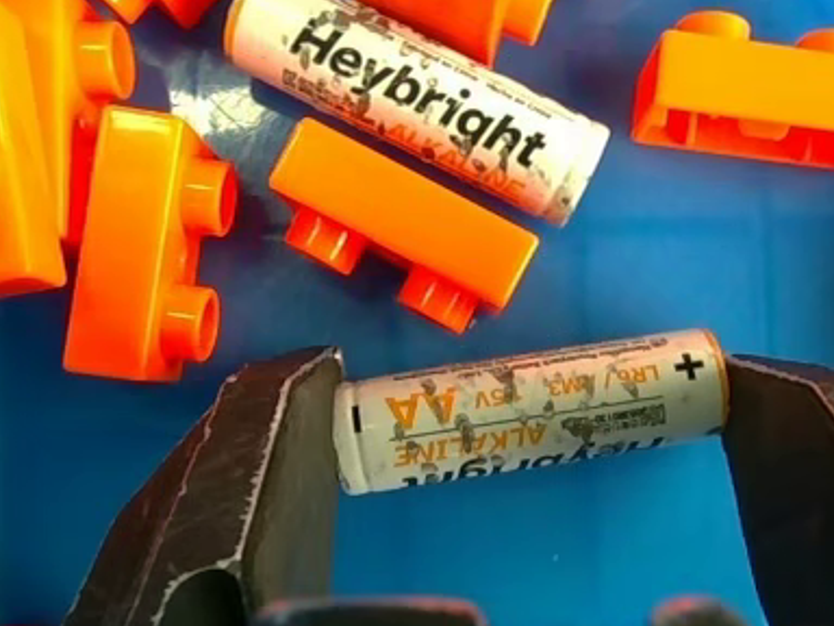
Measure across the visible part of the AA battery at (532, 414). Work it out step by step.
Actual size ≈ 1.4 cm
Edges: (523, 356), (540, 465)
Size in the image = sqrt((540 - 523)^2 + (465 - 356)^2) = 110 px
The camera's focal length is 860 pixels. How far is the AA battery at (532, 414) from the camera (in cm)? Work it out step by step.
Depth = focal length * actual size / size in the image = 860 * 1.4 / 110 = 10.9 cm
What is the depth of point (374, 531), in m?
0.10
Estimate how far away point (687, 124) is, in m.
0.11
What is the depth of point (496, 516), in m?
0.11
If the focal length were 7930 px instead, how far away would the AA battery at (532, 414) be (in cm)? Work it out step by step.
Depth = focal length * actual size / size in the image = 7930 * 1.4 / 110 = 100.9 cm
